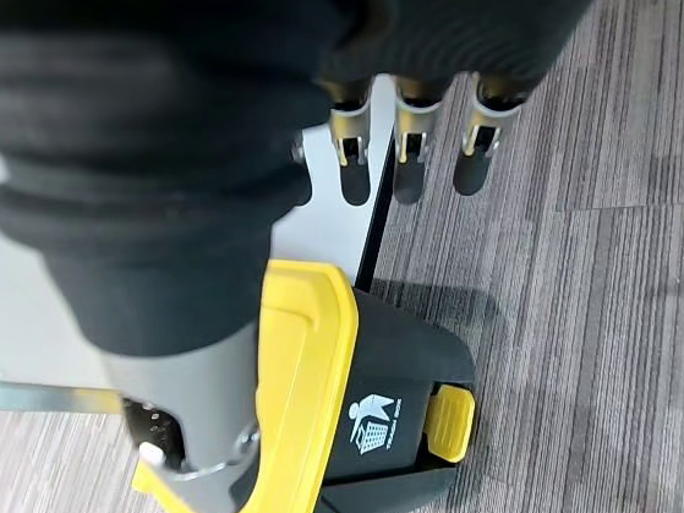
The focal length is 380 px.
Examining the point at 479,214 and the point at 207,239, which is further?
the point at 479,214

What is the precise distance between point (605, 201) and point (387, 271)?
39.6 centimetres

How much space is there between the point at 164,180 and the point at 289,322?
346mm

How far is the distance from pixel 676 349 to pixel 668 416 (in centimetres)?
8.7

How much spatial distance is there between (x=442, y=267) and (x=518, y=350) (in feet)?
0.670

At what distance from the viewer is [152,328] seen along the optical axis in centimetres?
5.3

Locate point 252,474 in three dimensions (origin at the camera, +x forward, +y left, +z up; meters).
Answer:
(0.081, 0.019, -0.046)

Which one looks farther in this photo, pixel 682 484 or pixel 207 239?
pixel 682 484

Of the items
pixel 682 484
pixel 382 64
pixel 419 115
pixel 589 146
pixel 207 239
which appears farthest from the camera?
pixel 589 146

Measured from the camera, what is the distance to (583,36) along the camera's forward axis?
2.369 ft

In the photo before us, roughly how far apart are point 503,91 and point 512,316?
60.0 cm

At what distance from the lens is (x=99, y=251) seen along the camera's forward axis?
0.047 meters

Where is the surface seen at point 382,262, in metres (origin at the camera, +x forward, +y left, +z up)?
(0.848, -0.089, -0.013)

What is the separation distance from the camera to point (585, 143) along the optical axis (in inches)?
26.11

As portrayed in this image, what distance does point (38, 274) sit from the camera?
461mm

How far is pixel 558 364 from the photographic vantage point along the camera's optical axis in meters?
0.585

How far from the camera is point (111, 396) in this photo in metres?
0.517

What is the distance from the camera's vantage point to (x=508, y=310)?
655 mm

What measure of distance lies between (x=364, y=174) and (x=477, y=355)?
574mm

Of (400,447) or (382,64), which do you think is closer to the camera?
(382,64)

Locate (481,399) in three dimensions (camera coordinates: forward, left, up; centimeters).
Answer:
(63.4, -23.0, -23.6)

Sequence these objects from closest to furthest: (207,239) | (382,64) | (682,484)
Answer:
1. (207,239)
2. (382,64)
3. (682,484)

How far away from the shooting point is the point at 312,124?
0.216 ft
